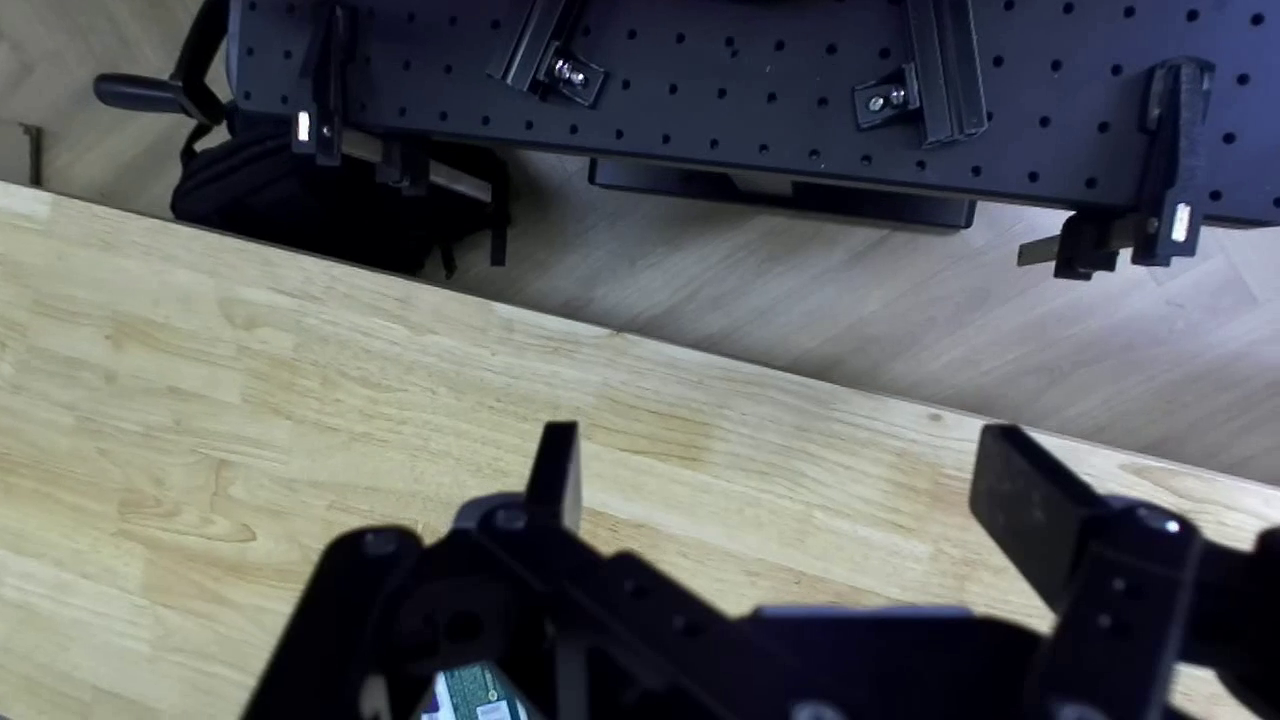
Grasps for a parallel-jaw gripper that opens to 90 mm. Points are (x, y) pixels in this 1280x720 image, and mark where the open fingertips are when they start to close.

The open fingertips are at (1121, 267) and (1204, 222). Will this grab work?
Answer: Yes

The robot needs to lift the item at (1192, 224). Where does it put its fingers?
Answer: [[1117, 165], [1214, 178]]

